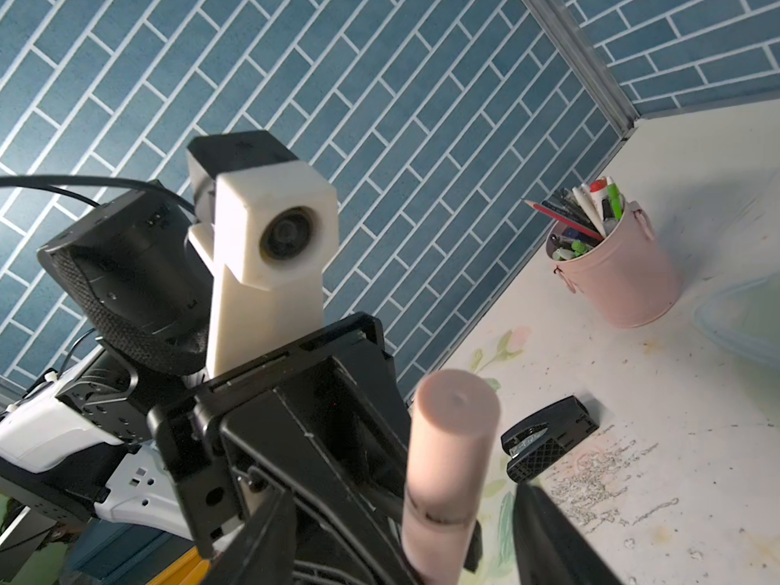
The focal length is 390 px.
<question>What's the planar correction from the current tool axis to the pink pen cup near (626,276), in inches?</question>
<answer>right: 9.4 in, down: 3.5 in</answer>
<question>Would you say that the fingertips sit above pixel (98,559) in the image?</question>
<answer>yes</answer>
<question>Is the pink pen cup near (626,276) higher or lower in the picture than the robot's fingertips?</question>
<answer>higher</answer>
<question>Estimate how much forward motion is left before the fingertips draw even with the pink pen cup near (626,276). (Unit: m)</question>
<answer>0.304 m</answer>
